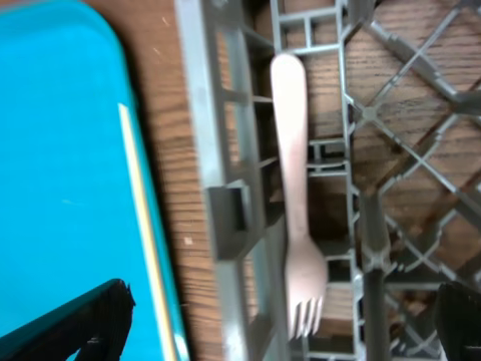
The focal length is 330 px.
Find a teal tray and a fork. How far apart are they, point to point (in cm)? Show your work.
Teal tray: at (57, 217), depth ≈ 26.9 cm
Fork: at (307, 267), depth ≈ 17.3 cm
Offset in the image plane ≈ 20.1 cm
Depth offset = 26.9 - 17.3 = 9.6 cm
Distance = √(offset in the image plane² + depth offset²) = √(20.1² + 9.6²) = 22.3 cm
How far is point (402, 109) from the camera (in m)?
0.193
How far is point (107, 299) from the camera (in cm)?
8.3
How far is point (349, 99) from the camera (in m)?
0.181
